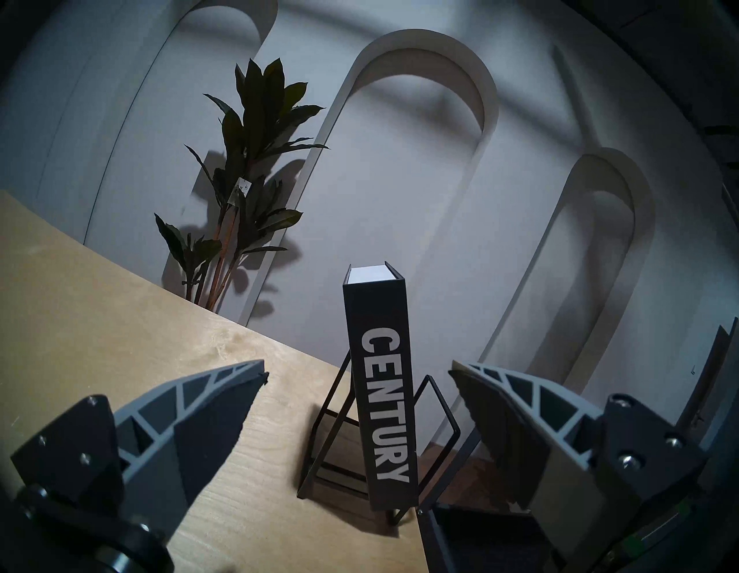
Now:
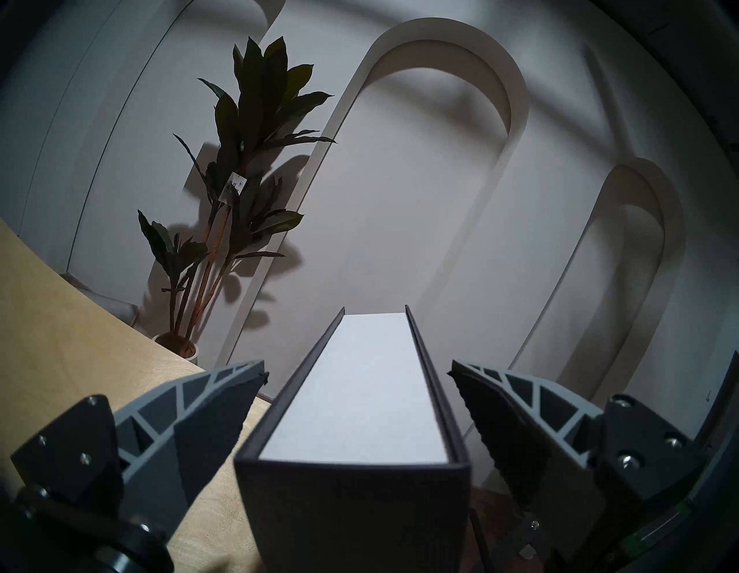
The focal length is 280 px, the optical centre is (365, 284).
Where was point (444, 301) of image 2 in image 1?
[429, 284]
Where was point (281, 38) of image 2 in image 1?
[278, 60]
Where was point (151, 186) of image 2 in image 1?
[158, 191]
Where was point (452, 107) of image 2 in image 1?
[431, 110]
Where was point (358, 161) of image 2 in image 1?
[348, 162]
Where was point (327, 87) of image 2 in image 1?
[319, 101]
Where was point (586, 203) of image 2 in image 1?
[553, 192]
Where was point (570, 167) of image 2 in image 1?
[538, 160]
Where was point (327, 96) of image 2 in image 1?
[320, 108]
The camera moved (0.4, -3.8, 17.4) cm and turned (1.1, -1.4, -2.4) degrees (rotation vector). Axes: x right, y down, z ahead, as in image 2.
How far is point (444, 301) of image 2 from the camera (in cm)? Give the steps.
In image 1: (429, 284)
Lens distortion: small
With the camera's turn undone = (429, 284) rotated by (-1.1, 1.4, 2.4) degrees = (436, 292)
Parallax in y = 292 − 301 = -9 px, too small to triangulate
Depth ≈ 129.1 cm
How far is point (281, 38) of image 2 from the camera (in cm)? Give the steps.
In image 1: (278, 60)
Lens distortion: too large to triangulate
Depth ≈ 79.7 cm
